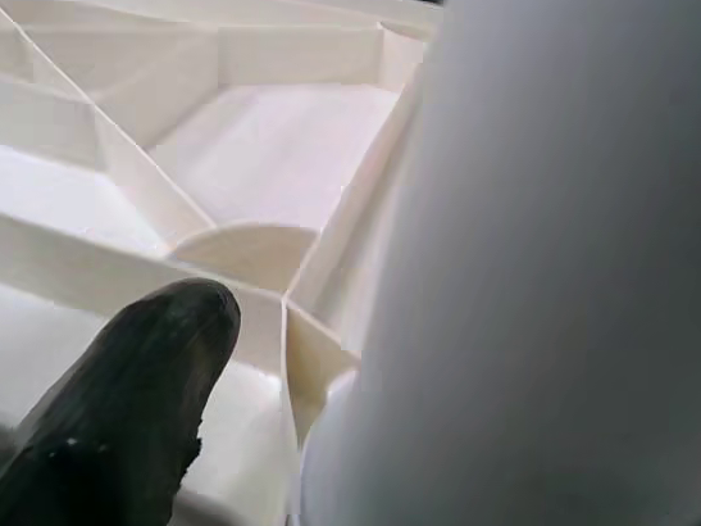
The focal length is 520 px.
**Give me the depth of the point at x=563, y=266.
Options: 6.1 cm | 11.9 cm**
6.1 cm

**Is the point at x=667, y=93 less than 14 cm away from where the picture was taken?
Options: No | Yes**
Yes

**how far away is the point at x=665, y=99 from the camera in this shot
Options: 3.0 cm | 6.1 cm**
6.1 cm

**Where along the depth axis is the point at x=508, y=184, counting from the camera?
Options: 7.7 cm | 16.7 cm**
7.7 cm

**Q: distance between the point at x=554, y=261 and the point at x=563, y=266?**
0.1 cm.

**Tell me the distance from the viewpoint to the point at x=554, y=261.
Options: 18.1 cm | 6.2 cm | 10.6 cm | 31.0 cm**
6.2 cm

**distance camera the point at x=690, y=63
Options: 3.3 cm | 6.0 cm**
6.0 cm

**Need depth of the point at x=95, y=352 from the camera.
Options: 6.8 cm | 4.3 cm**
6.8 cm

